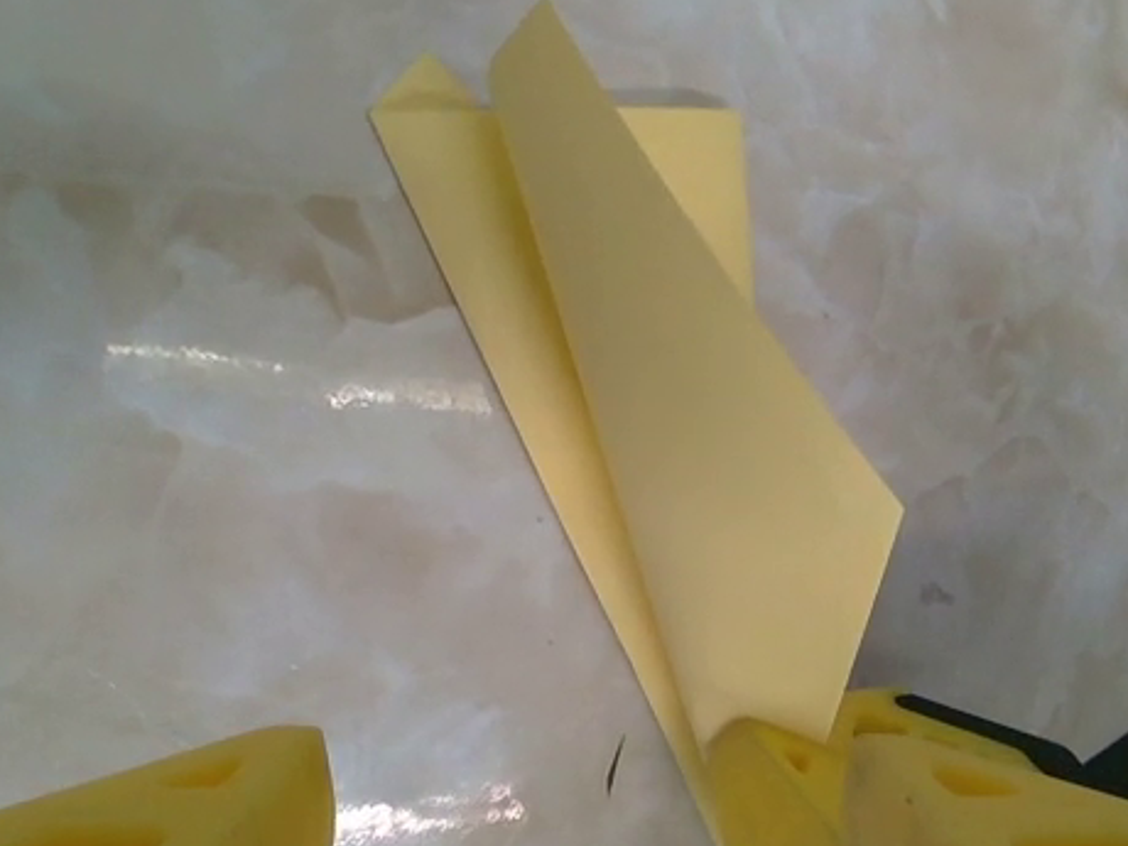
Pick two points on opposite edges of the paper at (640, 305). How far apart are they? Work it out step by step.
Actual size ≈ 13.5 cm
Edges: (513, 34), (832, 713)
Size in pixels = √((832 − 513)² + (713 − 34)²) = 750 px
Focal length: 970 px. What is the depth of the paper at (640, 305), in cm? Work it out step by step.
Distance from the camera = focal length × actual size / size in pixels = 970 × 13.5 / 750 = 17.5 cm
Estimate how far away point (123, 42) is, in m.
0.143
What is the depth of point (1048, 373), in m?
0.266
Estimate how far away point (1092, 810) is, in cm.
7.3
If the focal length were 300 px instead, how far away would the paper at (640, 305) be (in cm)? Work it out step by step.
Distance from the camera = focal length × actual size / size in pixels = 300 × 13.5 / 750 = 5.4 cm
